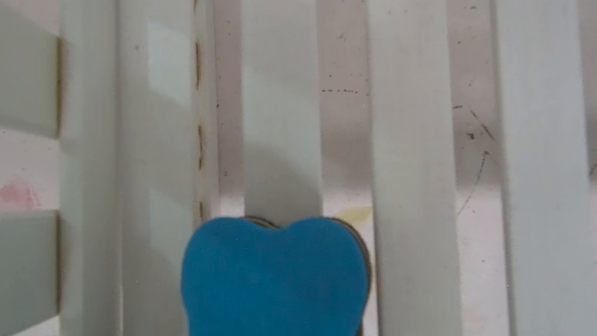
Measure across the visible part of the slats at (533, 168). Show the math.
Real span: about 1.9 cm
Edge pixels: (503, 171), (587, 165)
Span in pixels = sqrt((587 - 503)^2 + (171 - 165)^2) = 84 px
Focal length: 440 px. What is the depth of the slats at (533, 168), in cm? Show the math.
Distance = focal length * real span / span in pixels = 440 * 1.9 / 84 = 10.0 cm
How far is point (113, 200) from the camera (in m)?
0.11
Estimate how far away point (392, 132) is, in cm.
10.5
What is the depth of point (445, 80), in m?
0.10
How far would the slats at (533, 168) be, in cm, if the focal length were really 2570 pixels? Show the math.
Distance = focal length * real span / span in pixels = 2570 * 1.9 / 84 = 58.1 cm
